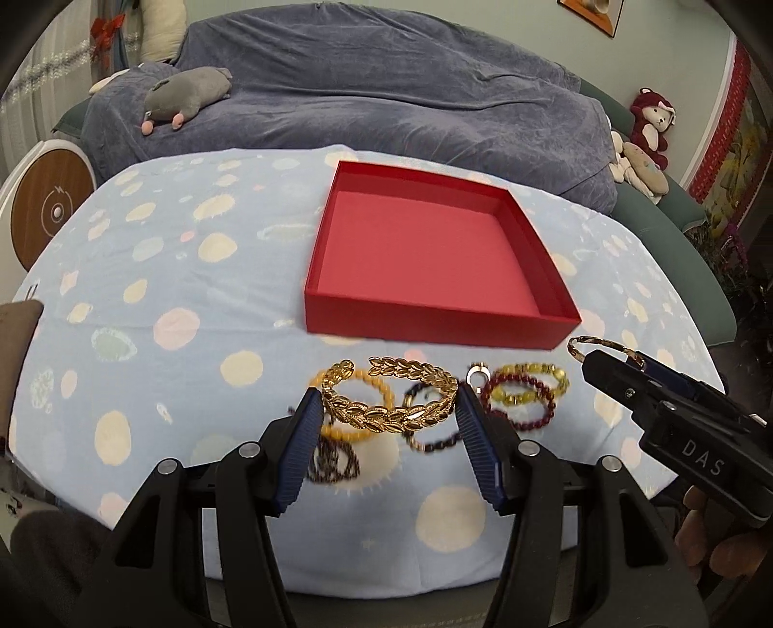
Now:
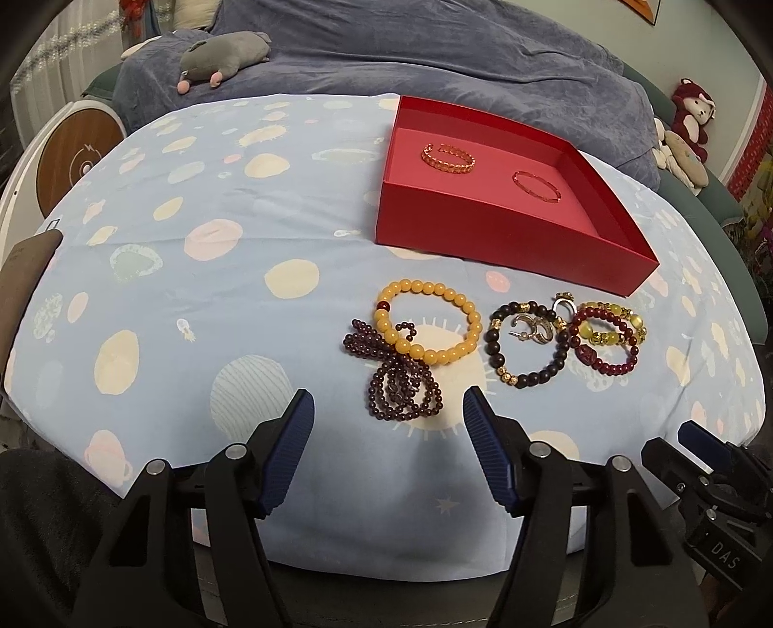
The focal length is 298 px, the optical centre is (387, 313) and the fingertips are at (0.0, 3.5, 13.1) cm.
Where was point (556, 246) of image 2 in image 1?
[468, 325]
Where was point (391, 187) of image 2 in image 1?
[312, 294]
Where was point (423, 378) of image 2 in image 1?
[344, 451]
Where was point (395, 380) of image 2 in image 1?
[323, 453]
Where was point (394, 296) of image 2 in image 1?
[321, 383]
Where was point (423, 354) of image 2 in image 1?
[341, 435]
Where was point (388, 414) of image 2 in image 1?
[319, 478]
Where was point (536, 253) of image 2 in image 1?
[453, 330]
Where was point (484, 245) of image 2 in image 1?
[404, 328]
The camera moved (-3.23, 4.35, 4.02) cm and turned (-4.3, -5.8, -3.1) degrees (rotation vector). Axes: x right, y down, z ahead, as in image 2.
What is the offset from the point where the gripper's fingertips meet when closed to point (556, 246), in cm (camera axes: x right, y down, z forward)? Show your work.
Match in image 1: (468, 325)
Lens distortion: too large to triangulate
Depth by eye ≈ 18.2 cm
Right of the camera ≈ 11.9 cm
Down from the camera ≈ -4.7 cm
From the fingertips = (right, down, depth) - fingertips = (11.9, -4.7, 18.2) - (0.0, 3.5, 13.1) = (11.9, -8.2, 5.1) cm
Would the fingertips close on that exact spot? no
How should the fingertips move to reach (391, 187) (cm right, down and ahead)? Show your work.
Match in image 1: (312, 294)
Lens distortion: too large to triangulate
Depth by eye ≈ 16.2 cm
Right of the camera ≈ 0.2 cm
Down from the camera ≈ -7.4 cm
From the fingertips = (right, down, depth) - fingertips = (0.2, -7.4, 16.2) - (0.0, 3.5, 13.1) = (0.2, -10.9, 3.1) cm
Would the fingertips close on that exact spot? no
